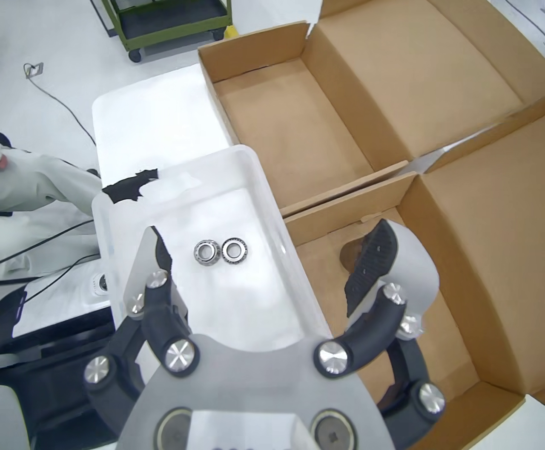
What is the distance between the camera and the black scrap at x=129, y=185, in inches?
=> The depth is 9.1 in.
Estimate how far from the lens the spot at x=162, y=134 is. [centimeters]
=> 35.8 cm from the camera.
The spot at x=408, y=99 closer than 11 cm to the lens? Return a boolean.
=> false
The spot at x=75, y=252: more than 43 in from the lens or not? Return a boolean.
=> false
